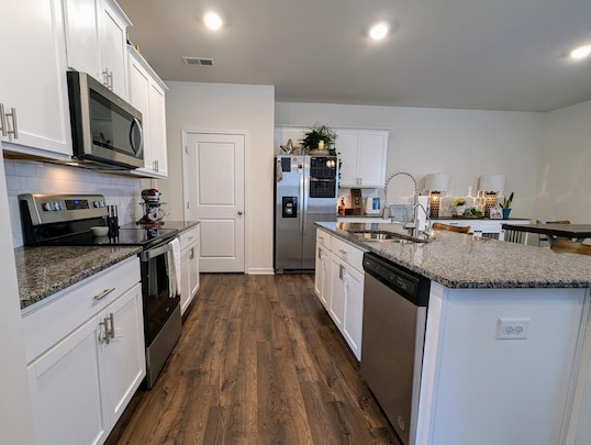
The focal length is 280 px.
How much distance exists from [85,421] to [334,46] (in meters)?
3.55

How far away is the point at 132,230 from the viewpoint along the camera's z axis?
2.20m

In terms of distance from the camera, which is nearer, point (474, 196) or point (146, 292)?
point (146, 292)

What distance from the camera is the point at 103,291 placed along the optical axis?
1.17 metres

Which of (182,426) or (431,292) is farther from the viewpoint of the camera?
(182,426)

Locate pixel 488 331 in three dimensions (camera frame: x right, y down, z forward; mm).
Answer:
(752, 430, 1153)

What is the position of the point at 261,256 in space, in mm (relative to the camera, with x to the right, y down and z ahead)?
(-529, 532, 4321)

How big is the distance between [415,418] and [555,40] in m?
3.81

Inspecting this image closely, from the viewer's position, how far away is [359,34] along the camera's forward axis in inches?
113

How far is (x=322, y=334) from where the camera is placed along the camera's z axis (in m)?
2.47

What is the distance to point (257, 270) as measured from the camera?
431 cm

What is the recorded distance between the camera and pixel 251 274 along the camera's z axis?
4270 mm

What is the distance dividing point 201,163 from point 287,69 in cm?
169

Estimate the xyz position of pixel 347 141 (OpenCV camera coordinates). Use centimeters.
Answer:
(83, -132, 479)

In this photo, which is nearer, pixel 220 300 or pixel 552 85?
pixel 220 300

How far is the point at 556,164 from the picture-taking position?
17.7 feet

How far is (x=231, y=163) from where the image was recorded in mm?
4145

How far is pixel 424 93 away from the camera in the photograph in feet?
15.1

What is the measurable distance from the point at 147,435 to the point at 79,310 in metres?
0.82

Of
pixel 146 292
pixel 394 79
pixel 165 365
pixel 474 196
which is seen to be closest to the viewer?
pixel 146 292

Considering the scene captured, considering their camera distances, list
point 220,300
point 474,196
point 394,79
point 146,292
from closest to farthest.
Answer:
1. point 146,292
2. point 220,300
3. point 394,79
4. point 474,196

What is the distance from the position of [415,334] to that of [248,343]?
4.80 ft

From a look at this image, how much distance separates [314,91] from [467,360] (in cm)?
411
